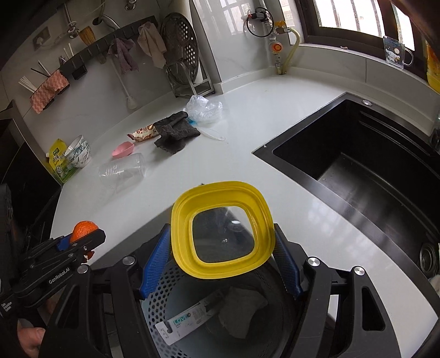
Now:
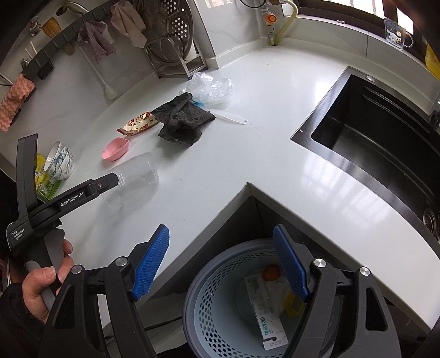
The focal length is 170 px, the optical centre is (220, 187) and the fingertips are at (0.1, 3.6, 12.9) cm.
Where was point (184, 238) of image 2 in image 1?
[143, 219]
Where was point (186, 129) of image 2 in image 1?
[173, 140]
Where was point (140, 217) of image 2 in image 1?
[123, 200]
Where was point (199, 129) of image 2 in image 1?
[184, 142]
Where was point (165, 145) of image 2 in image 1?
[158, 152]
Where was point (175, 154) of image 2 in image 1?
[162, 159]
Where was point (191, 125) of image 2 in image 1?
[175, 136]
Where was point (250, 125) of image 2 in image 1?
[223, 141]
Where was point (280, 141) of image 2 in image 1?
[243, 154]
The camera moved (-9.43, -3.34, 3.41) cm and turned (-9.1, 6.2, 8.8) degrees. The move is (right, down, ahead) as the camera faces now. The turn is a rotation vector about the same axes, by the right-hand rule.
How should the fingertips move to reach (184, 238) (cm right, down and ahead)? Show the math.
Match in image 1: (143, 219)
Lens distortion: too large to triangulate
Depth by eye ~ 20.2 cm
Right of the camera ~ -4.5 cm
Down from the camera ~ 6.4 cm
From the fingertips = (right, down, depth) - fingertips = (-4.5, 6.4, 20.2) - (0.1, 3.6, 12.9) = (-4.6, 2.8, 7.3) cm
If I closed now, would that point be between the fingertips? no
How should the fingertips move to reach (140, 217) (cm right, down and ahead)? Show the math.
Match in image 1: (123, 200)
Lens distortion: too large to triangulate
Depth by eye ~ 23.7 cm
Right of the camera ~ -12.3 cm
Down from the camera ~ 4.5 cm
From the fingertips = (right, down, depth) - fingertips = (-12.3, 4.5, 23.7) - (0.1, 3.6, 12.9) = (-12.4, 0.9, 10.8) cm
If I closed now, would that point be between the fingertips? no
